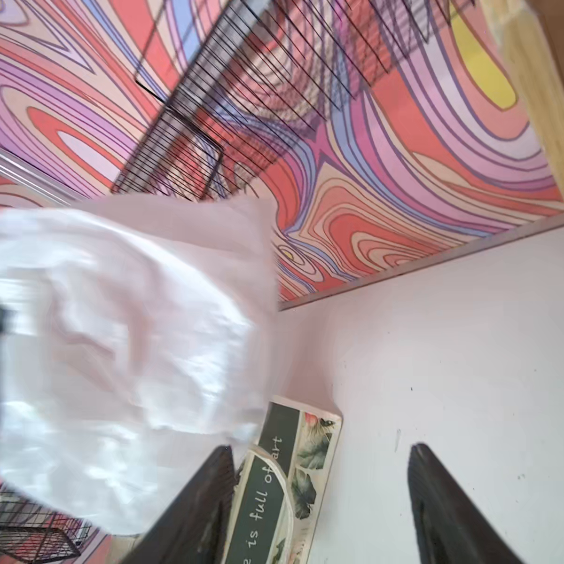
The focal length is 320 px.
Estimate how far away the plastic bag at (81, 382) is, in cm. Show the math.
Real size: about 19.1 cm
Edge pixels: (81, 204), (81, 517)
Size in the image = 517 - 204 = 313 px
Distance from the camera = focal length * real size / size in the image = 320 * 19.1 / 313 = 19.5 cm
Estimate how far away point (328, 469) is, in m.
0.539
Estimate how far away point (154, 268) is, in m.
0.207
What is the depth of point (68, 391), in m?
0.196
